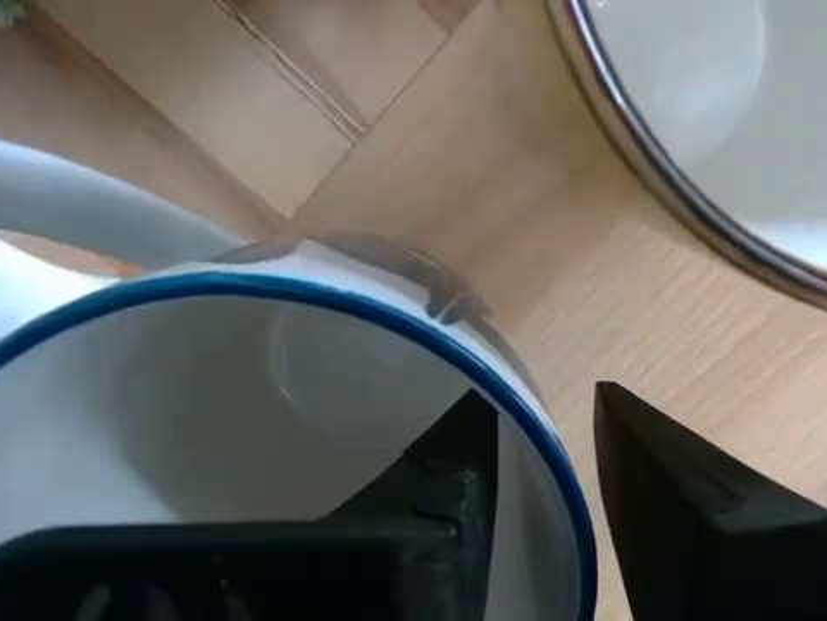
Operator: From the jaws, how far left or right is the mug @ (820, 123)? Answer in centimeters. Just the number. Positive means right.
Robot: 8.7
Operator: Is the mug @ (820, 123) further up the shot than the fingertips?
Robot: Yes
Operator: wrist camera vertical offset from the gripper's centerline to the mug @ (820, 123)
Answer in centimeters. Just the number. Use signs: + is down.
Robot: -5.0
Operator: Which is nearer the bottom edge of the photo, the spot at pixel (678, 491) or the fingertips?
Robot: The spot at pixel (678, 491)
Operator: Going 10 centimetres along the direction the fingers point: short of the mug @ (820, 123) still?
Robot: No
